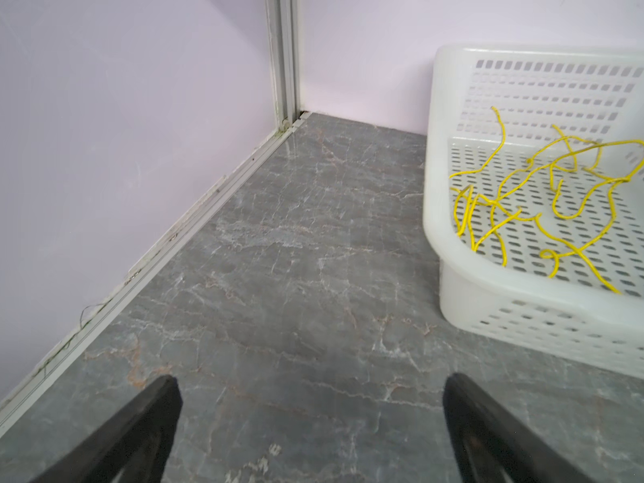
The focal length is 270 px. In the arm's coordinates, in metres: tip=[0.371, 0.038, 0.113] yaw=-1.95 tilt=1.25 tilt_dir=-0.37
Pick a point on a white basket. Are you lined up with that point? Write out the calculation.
White basket: at (608, 94)
Going straight down, the gripper lands at: (306, 452)
Error right in the picture ≈ 0.321 m
Error up in the picture ≈ 0.270 m
Picture right, in the arm's axes = (cos(yaw), sin(yaw)) = (cos(-1.95), sin(-1.95)) = (-0.370, -0.929)
Picture up, in the arm's axes = (-sin(yaw), cos(yaw)) = (0.929, -0.370)
Move = error right × picture right + error up × picture up = 0.321 × (-0.370, -0.929) + 0.270 × (0.929, -0.370) = (0.132, -0.398) m
Target = tip + move = (0.371, 0.038) + (0.132, -0.398) = (0.503, -0.360) m
Distance to move = √(0.132² + (-0.398)²) = 0.419 m
Lined up (within 0.02 m)? 0.419 ≥ 0.02, so no
